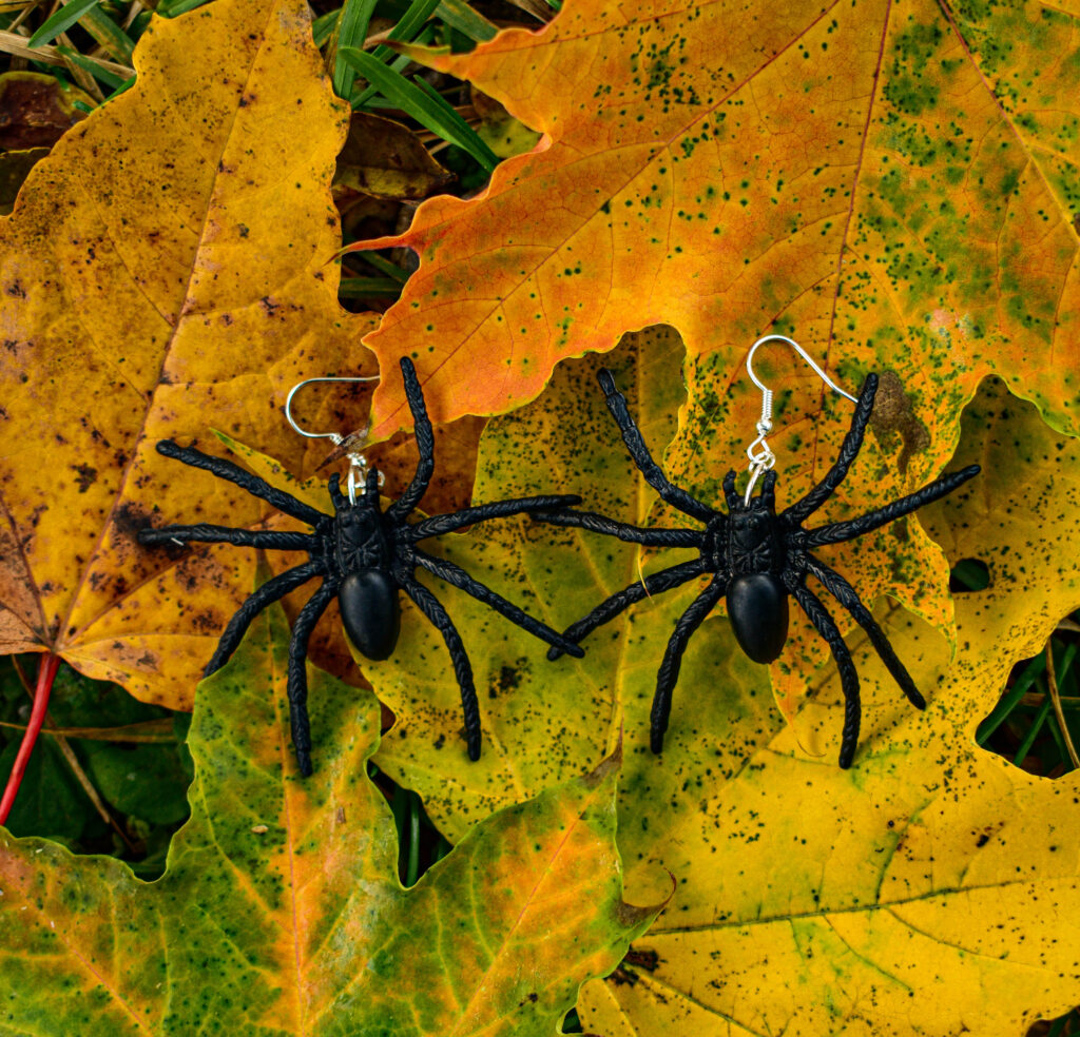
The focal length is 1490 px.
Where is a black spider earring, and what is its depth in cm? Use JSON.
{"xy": [359, 565], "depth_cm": 21.0}
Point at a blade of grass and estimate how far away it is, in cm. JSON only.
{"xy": [421, 105], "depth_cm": 22.0}
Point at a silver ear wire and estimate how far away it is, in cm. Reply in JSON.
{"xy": [765, 421], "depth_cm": 19.4}
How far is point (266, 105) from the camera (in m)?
0.204
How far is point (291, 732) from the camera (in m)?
0.197
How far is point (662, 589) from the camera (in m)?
0.207
